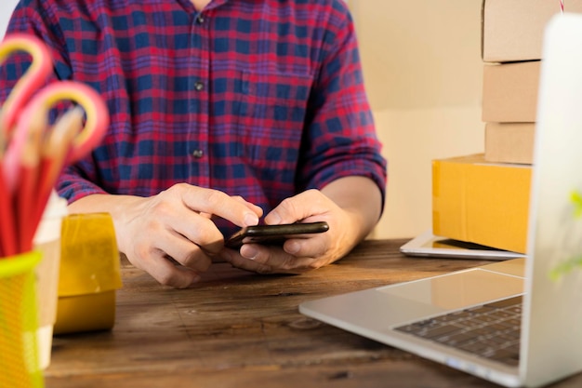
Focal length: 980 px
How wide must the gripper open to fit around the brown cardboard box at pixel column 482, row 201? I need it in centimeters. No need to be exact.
about 16 cm
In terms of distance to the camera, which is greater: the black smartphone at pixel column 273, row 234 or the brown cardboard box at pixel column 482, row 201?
the brown cardboard box
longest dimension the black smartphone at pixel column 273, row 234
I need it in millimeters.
about 130 mm
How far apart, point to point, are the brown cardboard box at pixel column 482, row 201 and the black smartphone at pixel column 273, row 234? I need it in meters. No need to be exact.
about 0.43 m
